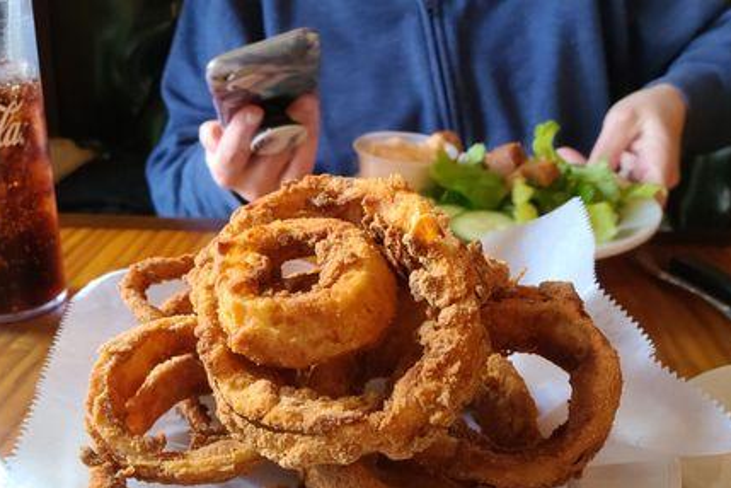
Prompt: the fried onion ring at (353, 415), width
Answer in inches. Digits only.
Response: 4.5

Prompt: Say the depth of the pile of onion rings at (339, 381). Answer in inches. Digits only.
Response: 21.1

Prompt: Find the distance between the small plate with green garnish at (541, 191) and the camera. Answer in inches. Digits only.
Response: 36.7

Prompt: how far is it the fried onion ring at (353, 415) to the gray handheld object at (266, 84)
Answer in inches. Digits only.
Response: 15.2

